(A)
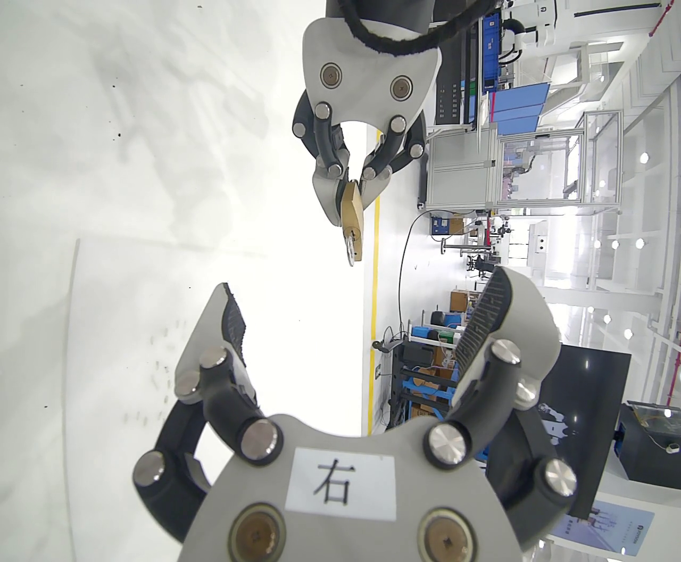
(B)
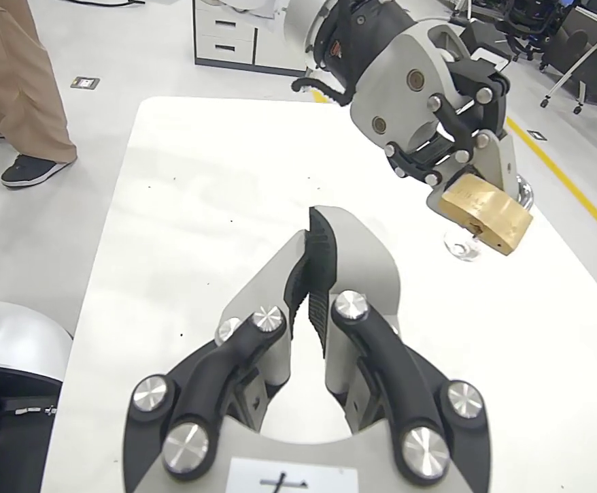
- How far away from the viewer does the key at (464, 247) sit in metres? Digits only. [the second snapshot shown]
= 0.41
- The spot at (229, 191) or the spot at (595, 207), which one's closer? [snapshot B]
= spot at (229, 191)
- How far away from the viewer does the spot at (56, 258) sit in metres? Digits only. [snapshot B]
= 1.03
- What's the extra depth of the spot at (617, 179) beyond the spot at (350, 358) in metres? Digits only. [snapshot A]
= 1.88
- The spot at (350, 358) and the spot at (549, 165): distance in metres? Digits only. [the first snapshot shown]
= 3.48
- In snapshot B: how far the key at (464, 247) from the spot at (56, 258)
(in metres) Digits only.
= 1.19
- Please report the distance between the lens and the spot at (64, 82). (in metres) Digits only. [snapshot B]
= 1.64
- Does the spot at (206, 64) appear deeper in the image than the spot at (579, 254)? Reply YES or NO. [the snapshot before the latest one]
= NO.
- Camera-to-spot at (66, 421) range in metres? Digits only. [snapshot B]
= 0.24
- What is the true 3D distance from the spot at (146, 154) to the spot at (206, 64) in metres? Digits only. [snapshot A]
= 0.11
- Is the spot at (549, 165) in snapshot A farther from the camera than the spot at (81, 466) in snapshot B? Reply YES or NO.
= YES.
